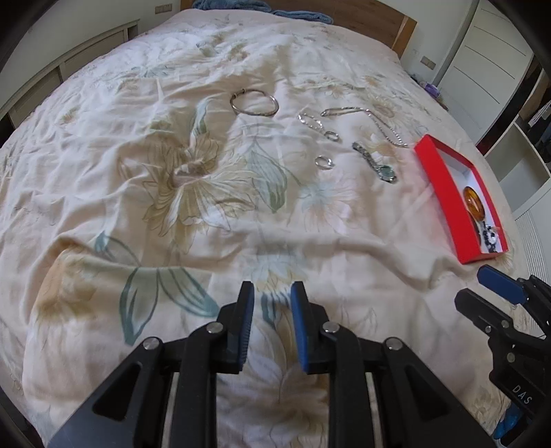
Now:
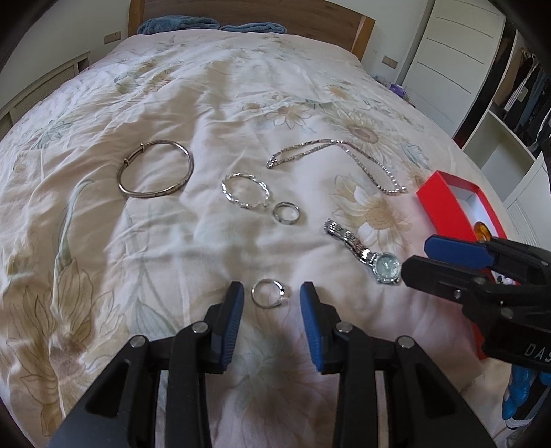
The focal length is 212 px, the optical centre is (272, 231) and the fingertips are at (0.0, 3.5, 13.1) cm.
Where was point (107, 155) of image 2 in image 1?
[223, 88]
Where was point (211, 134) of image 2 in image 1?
[288, 92]
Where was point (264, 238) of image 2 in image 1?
[321, 141]
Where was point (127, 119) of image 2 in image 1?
[231, 72]
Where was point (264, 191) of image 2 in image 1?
[319, 124]
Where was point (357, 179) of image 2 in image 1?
[373, 130]
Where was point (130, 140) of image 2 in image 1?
[236, 84]
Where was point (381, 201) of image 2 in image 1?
[387, 144]
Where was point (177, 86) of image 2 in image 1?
[260, 59]
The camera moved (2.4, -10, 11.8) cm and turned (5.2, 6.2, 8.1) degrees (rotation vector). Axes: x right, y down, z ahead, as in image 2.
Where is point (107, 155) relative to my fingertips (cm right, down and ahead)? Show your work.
Match in image 1: (223, 88)
Lens distortion: too large to triangulate
Depth ≈ 13.6 cm
Right of the camera ≈ -14.7 cm
Down from the camera ≈ -6.8 cm
Offset = (right, down, depth) − fingertips = (-14.7, -6.8, 13.6) − (0.0, 3.5, 13.1) = (-14.7, -10.3, 0.5) cm
Between the fingers? no
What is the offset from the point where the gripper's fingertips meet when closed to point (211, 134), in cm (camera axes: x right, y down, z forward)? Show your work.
Match in image 1: (288, 92)
Lens distortion: too large to triangulate
Depth ≈ 19.1 cm
Right of the camera ≈ -6.2 cm
Down from the camera ≈ -9.8 cm
Offset = (right, down, depth) − fingertips = (-6.2, -9.8, 19.1) − (0.0, 3.5, 13.1) = (-6.2, -13.3, 6.0) cm
Between the fingers? no
